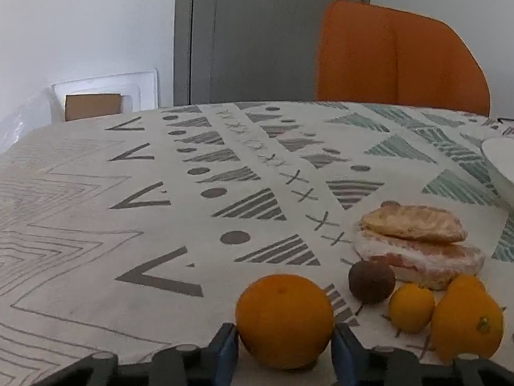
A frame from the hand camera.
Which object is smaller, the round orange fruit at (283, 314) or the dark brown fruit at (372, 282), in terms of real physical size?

dark brown fruit

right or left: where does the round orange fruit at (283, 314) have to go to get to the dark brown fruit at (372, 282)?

right

